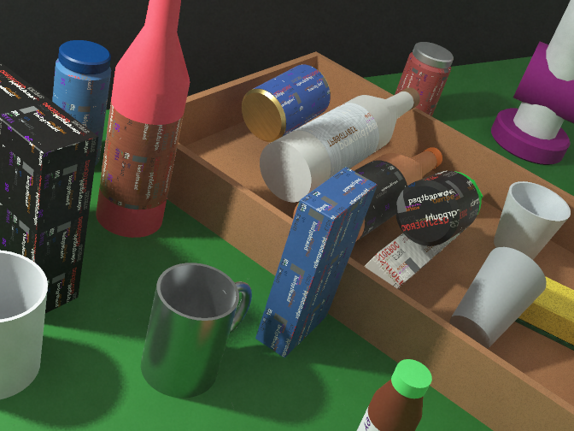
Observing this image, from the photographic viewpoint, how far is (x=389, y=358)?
2.713 feet

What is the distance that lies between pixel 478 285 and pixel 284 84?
367mm

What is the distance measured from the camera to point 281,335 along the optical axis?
0.778 m

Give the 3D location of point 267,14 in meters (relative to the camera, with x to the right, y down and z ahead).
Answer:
(-0.031, -0.328, 1.267)

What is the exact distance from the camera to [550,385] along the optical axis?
33.54 inches

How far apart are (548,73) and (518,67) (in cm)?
41.3

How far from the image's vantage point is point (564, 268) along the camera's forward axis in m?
1.045

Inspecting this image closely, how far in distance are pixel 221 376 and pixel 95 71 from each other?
14.64 inches

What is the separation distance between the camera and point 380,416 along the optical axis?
633 millimetres

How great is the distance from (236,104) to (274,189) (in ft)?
0.717

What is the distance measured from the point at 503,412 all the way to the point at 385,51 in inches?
35.68

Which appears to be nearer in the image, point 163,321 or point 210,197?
point 163,321

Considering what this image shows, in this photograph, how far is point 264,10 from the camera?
1258 millimetres

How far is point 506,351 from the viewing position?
880mm

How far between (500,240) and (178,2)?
1.759 ft

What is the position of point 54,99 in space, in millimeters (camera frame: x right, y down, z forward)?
(-268, -134, 903)

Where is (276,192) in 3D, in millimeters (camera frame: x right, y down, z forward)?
(-13, -27, 932)

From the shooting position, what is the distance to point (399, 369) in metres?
0.622

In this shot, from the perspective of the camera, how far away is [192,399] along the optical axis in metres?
0.719
